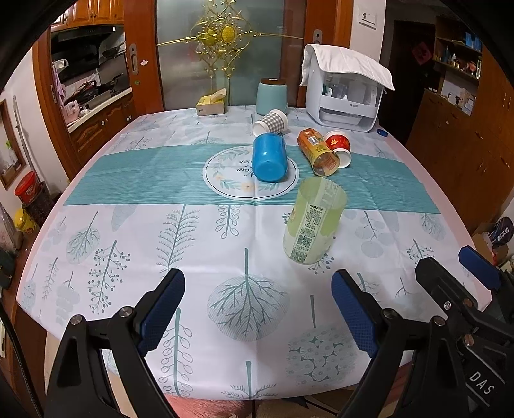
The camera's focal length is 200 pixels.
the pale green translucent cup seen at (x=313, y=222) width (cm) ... 5.6
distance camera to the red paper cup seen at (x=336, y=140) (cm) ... 41.6
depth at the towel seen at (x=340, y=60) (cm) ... 42.0
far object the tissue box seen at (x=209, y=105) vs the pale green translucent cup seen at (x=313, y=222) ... tissue box
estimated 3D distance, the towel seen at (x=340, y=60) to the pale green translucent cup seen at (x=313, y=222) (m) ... 0.567
